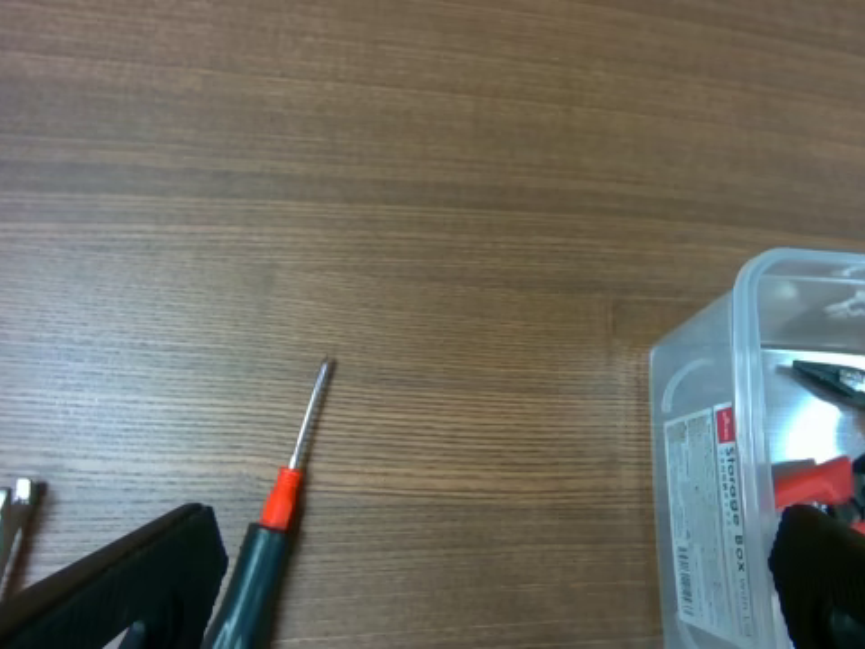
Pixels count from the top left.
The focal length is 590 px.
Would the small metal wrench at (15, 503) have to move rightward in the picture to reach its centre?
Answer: Yes.
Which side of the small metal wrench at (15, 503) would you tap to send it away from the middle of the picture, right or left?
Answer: Right.
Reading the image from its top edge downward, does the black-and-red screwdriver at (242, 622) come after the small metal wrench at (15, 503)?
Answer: Yes.
